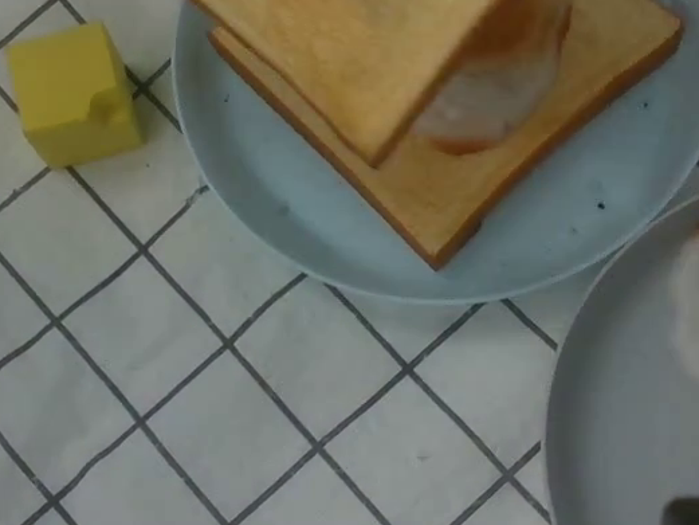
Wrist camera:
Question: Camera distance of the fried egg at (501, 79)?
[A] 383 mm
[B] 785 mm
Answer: A

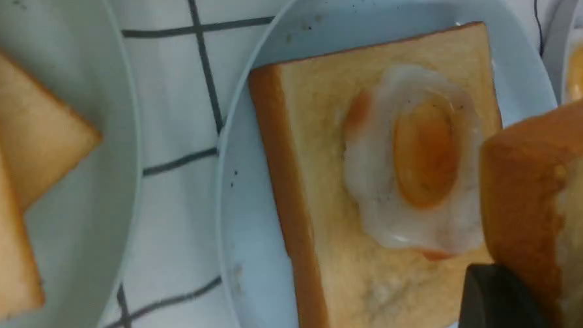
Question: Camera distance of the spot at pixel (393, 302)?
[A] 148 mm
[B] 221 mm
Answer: B

